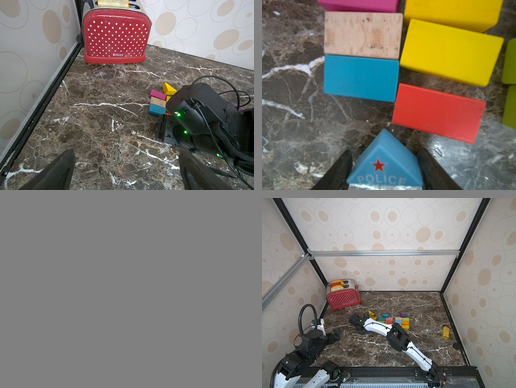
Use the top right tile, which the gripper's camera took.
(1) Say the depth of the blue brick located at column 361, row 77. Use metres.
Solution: approx. 0.082 metres
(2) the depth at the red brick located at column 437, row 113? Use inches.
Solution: approx. 3.1 inches
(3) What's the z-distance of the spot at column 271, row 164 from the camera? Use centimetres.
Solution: approx. 12.0 centimetres
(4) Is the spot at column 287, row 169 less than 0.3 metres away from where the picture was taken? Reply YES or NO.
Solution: YES
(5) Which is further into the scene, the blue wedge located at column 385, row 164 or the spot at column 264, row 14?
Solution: the spot at column 264, row 14
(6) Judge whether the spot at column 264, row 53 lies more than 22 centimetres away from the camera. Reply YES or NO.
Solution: NO
